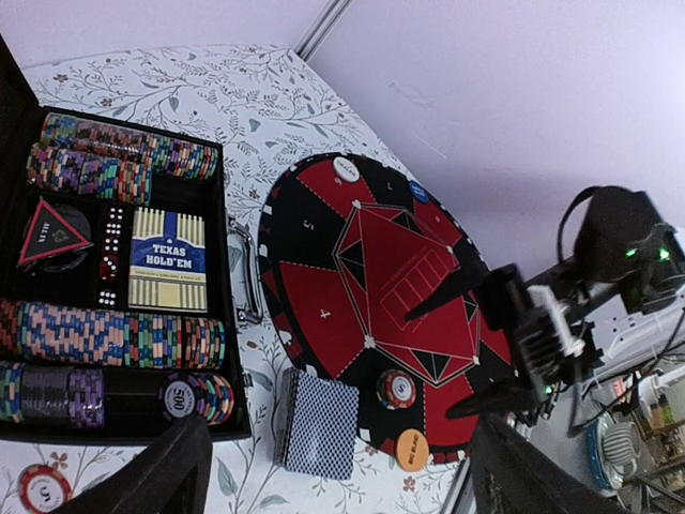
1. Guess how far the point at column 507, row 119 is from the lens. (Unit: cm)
60.1 centimetres
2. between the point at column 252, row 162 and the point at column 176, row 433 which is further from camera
The point at column 252, row 162
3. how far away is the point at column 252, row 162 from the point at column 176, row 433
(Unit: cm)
39.9 centimetres
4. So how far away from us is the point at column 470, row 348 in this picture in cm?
50.5 centimetres
